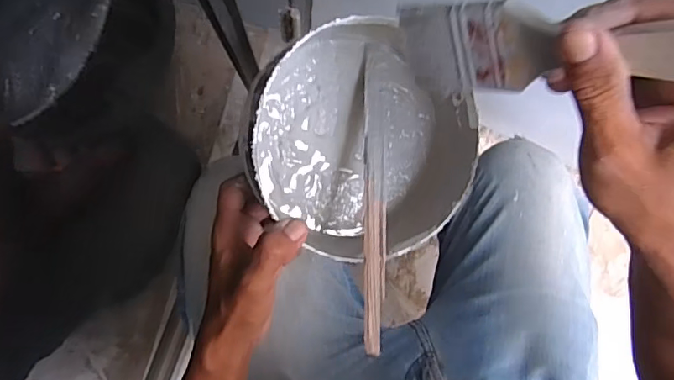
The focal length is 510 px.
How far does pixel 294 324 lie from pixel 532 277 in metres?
0.246

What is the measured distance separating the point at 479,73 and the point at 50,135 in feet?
0.945

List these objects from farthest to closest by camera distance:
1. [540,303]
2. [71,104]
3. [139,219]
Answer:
[540,303] → [139,219] → [71,104]

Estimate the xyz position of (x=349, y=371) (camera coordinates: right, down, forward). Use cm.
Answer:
(1.2, 16.4, 46.5)

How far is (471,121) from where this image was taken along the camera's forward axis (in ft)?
1.310

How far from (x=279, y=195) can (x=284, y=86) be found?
0.088 metres

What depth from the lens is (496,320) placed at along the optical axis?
506 mm

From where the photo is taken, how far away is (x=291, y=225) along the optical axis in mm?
350

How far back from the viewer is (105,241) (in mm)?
443

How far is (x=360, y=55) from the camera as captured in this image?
0.425m

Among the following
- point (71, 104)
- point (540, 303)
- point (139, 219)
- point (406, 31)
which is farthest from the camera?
point (540, 303)

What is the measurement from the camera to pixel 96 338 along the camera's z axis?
2.537 ft

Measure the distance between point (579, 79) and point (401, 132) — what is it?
23.4cm

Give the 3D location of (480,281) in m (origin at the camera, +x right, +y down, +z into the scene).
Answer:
(0.149, 0.094, 0.523)

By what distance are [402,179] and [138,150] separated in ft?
0.724

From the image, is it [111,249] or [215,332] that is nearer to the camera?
[215,332]

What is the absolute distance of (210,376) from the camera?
14.65 inches

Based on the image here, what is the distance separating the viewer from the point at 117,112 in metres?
0.398

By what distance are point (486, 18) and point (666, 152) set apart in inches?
4.17

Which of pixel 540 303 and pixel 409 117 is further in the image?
pixel 540 303

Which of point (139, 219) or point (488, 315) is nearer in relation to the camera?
point (139, 219)

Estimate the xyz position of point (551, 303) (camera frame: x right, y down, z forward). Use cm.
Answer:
(21.8, 11.4, 50.7)

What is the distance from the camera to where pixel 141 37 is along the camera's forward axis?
0.397 m
